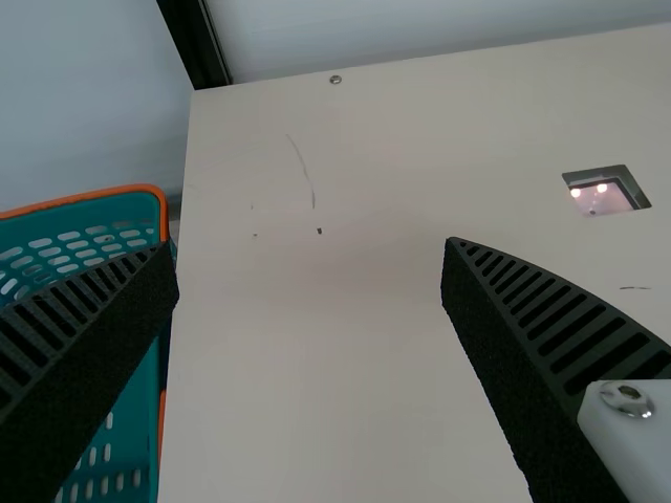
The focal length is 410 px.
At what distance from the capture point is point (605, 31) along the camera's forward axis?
526 mm

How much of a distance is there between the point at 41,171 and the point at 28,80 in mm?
163

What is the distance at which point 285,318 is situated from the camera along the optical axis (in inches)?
12.83

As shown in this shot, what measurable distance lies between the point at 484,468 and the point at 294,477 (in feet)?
0.410

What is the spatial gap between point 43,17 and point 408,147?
1.323 feet

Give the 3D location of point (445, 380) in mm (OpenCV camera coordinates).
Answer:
(79, 98, 293)

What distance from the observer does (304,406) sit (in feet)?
0.956

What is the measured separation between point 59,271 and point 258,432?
405 millimetres

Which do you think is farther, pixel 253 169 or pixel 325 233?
pixel 253 169

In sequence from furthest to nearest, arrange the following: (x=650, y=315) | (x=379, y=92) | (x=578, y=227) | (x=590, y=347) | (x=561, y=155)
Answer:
(x=379, y=92)
(x=561, y=155)
(x=578, y=227)
(x=650, y=315)
(x=590, y=347)

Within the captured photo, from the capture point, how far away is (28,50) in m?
0.449

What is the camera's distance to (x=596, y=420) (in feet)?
0.204

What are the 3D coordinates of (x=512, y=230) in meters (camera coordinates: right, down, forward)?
(0.153, -0.013, 0.352)

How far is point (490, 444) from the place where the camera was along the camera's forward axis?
27.0 cm

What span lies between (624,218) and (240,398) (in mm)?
351

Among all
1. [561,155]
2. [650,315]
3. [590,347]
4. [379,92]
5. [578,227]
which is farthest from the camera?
[379,92]

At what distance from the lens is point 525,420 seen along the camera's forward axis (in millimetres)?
80

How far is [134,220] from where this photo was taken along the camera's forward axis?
493 millimetres

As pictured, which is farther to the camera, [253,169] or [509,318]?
[253,169]

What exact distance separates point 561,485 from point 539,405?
0.013 metres

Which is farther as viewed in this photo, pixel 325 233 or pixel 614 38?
pixel 614 38

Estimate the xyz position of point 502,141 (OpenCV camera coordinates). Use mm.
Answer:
(165, -102, 403)

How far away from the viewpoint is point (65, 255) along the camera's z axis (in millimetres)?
514
